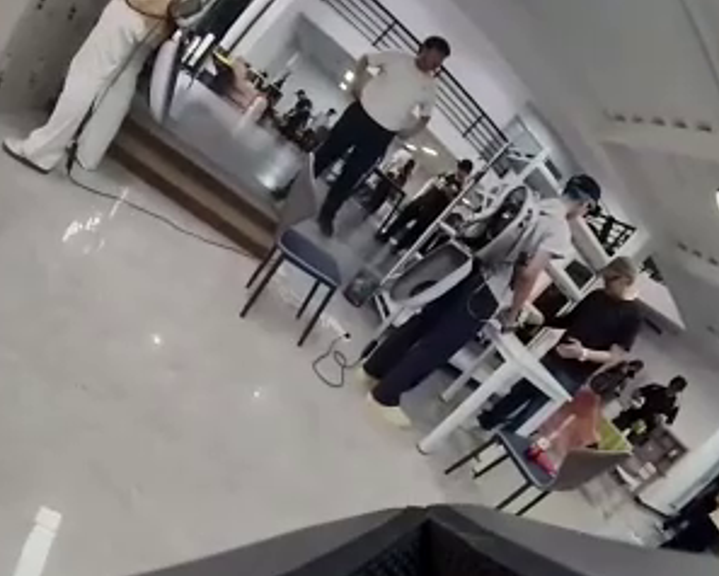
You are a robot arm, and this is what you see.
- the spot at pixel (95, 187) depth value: 1.58 metres
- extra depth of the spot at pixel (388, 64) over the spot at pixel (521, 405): 0.41 metres
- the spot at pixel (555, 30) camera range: 2.28 metres
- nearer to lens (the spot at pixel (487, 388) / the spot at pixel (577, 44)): the spot at pixel (487, 388)
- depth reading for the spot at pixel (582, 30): 2.06 metres
